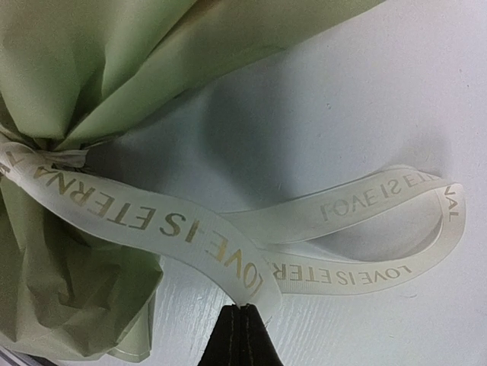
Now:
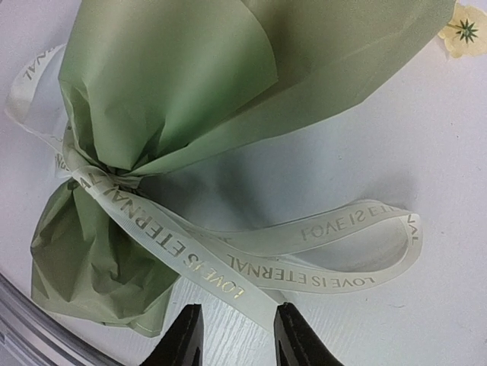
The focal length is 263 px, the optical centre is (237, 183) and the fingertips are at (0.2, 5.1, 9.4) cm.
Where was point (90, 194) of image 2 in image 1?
[13, 181]
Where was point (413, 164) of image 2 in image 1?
[442, 119]
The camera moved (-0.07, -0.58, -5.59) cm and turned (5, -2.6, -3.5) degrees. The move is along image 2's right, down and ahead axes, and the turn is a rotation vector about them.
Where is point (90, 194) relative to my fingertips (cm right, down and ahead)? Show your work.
Same point in image 1: (13, 181)
Lens distortion: too large to triangulate
Estimated depth ≈ 15.1 cm
Right of the camera ≈ -9.5 cm
Down from the camera ≈ 0.7 cm
From the fingertips = (right, down, depth) - fingertips = (-9.5, 0.7, 15.1) - (0.2, 5.1, 9.4) = (-9.7, -4.4, 5.7) cm
Would the fingertips close on that exact spot? no
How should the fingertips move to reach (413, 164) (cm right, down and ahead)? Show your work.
Same point in image 1: (442, 119)
Lens distortion: too large to triangulate
Estimated depth ≈ 18.7 cm
Right of the camera ≈ 14.8 cm
Down from the camera ≈ -1.6 cm
From the fingertips = (right, down, depth) - fingertips = (14.8, -1.6, 18.7) - (0.2, 5.1, 9.4) = (14.6, -6.7, 9.3) cm
Would the fingertips close on that exact spot? no
